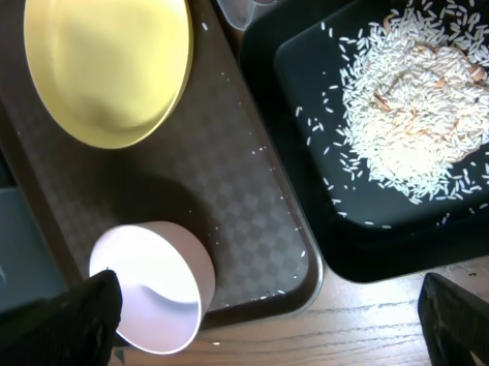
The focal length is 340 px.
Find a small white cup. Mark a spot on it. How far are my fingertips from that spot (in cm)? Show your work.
Where the fingertips would meet: pixel (265, 301), depth ≈ 9.5 cm
Small white cup: pixel (169, 318), depth ≈ 32.1 cm
Ahead = object depth − fingertip depth = 32.1 − 9.5 = 22.6 cm
Right of the fingertips ≈ -9.3 cm
Down from the fingertips ≈ 10.0 cm
Total distance = √(ahead² + right² + down²) = √(22.6² + (-9.3)² + 10.0²) = 26.4 cm
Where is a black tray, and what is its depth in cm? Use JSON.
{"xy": [291, 51], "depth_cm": 24.8}
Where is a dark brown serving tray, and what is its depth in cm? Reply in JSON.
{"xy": [199, 179], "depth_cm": 29.9}
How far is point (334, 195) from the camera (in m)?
0.258
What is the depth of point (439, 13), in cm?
20.8
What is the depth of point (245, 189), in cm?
28.4
